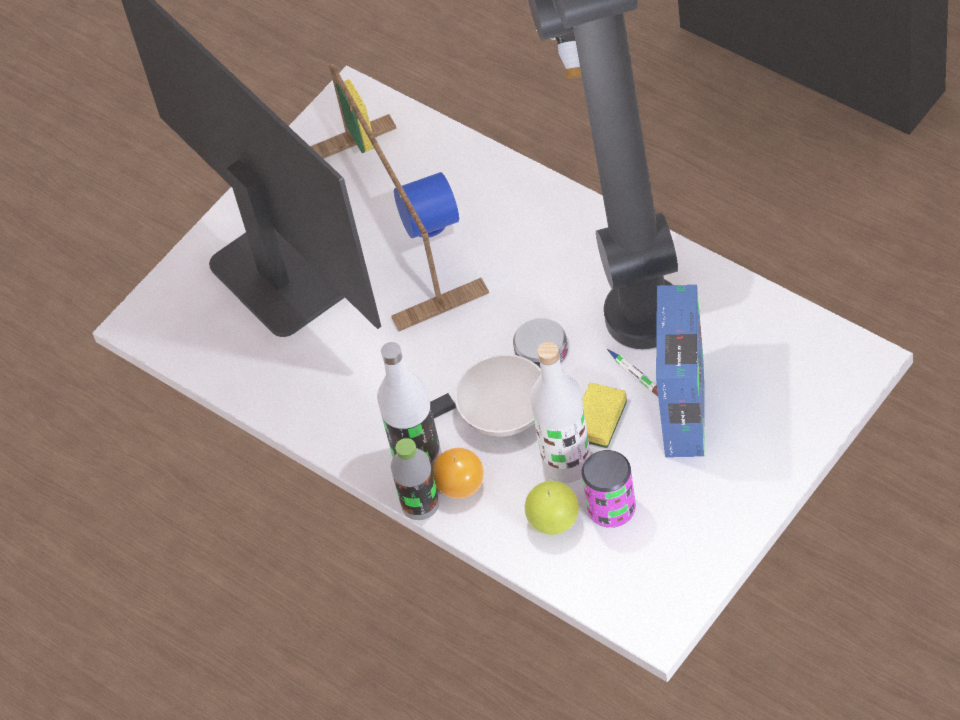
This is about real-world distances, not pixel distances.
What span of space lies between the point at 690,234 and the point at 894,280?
0.432 m

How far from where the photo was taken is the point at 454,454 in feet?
13.476

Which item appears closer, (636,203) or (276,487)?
(636,203)

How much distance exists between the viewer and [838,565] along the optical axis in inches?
199.78

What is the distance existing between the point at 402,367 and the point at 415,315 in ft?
1.243

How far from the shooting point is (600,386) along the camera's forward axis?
420.1 centimetres

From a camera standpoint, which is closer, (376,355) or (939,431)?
(376,355)

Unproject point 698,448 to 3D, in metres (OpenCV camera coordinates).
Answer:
(0.333, 0.135, 4.118)

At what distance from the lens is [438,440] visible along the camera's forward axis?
4146 millimetres

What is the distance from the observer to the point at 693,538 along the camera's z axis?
4056 mm

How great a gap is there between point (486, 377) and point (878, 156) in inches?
65.57

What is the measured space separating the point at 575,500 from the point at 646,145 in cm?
179.6

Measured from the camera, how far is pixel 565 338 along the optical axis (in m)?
4.255

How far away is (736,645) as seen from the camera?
16.414ft

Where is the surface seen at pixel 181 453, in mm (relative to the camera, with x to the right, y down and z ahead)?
(-597, 187, 5399)

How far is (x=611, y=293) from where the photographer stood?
4291 millimetres

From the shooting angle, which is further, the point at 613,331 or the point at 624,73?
the point at 613,331
